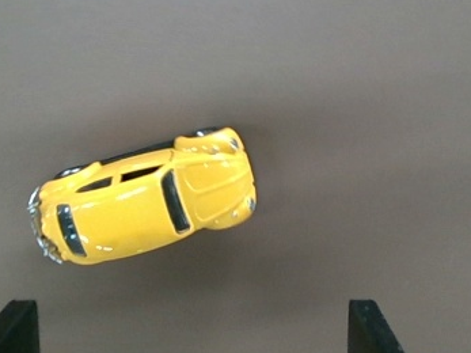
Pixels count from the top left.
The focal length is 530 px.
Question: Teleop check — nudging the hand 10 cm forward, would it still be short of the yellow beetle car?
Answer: No.

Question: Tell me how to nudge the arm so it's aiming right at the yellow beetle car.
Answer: Left 3.6 cm, then up 1.3 cm.

